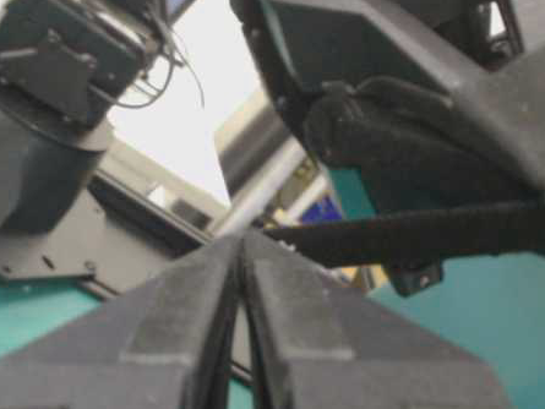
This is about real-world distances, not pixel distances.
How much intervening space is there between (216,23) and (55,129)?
7.520 feet

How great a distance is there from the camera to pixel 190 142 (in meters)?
1.066

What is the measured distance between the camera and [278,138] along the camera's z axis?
289.8 centimetres

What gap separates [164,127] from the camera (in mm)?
1035

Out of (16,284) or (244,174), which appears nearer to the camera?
(16,284)

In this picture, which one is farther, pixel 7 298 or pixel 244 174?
pixel 244 174

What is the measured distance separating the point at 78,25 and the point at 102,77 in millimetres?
36

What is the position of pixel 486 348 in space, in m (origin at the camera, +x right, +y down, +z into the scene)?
(0.169, 0.114, 0.632)

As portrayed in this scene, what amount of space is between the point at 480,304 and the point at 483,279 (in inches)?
1.03

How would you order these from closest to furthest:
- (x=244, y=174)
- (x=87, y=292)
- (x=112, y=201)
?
(x=87, y=292) < (x=112, y=201) < (x=244, y=174)

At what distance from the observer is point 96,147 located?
49.7 centimetres

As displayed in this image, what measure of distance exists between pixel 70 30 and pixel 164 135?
1.799 ft

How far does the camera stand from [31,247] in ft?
1.620

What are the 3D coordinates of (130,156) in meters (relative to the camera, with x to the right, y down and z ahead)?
(-0.160, -0.055, 0.894)

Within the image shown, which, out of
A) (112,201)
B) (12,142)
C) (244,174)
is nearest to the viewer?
(12,142)

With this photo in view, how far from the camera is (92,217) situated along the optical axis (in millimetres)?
586

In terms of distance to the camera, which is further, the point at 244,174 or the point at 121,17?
the point at 244,174

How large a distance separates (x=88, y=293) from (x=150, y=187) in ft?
1.250

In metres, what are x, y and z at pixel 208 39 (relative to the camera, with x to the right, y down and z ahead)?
(-0.216, -0.558, 2.717)

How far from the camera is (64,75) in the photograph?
1.553ft

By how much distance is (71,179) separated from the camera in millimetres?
495

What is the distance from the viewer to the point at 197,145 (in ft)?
3.565

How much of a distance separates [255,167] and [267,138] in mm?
121
